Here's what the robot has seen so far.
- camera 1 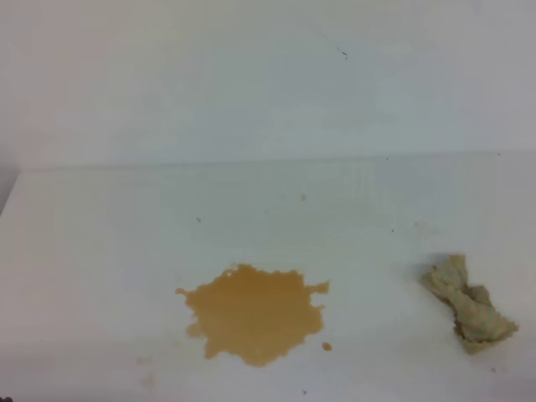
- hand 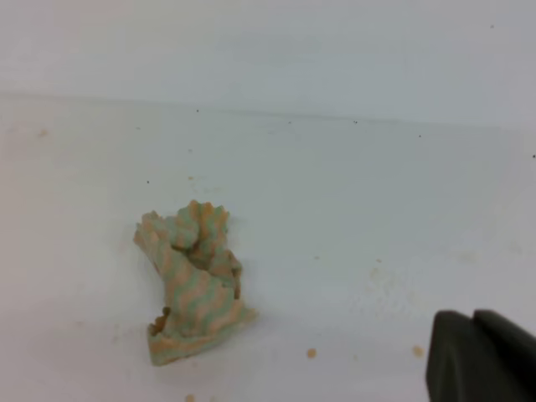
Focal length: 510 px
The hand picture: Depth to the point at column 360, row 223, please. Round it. 45cm
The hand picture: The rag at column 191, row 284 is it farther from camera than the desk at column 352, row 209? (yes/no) no
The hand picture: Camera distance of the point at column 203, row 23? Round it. 56cm
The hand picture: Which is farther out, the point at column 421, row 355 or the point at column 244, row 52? the point at column 244, row 52
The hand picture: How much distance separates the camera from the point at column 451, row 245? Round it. 44cm
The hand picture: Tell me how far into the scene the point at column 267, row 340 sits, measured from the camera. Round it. 33cm
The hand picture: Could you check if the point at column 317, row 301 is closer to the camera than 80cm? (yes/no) yes
